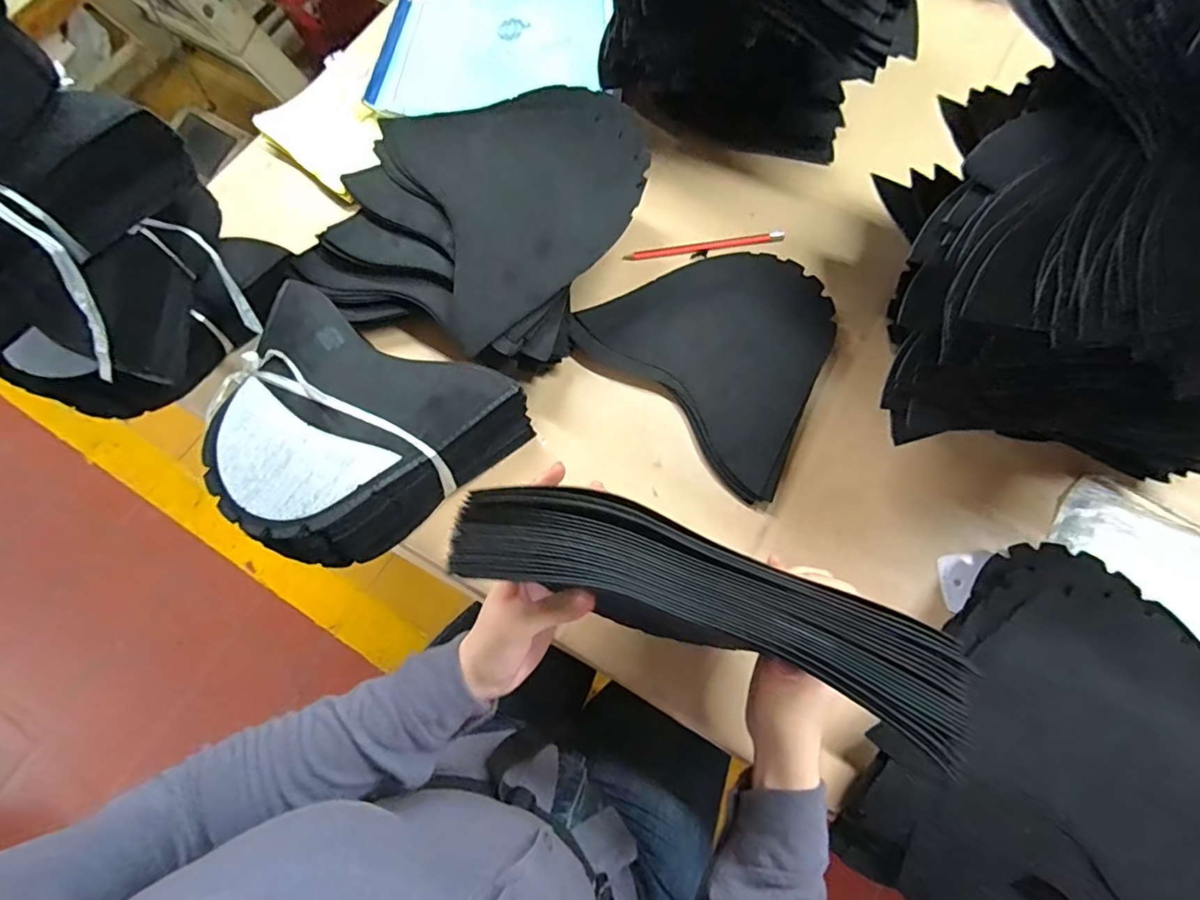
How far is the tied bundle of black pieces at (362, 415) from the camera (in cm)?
50.6
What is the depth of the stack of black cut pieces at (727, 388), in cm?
55.9
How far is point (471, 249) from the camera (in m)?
0.511
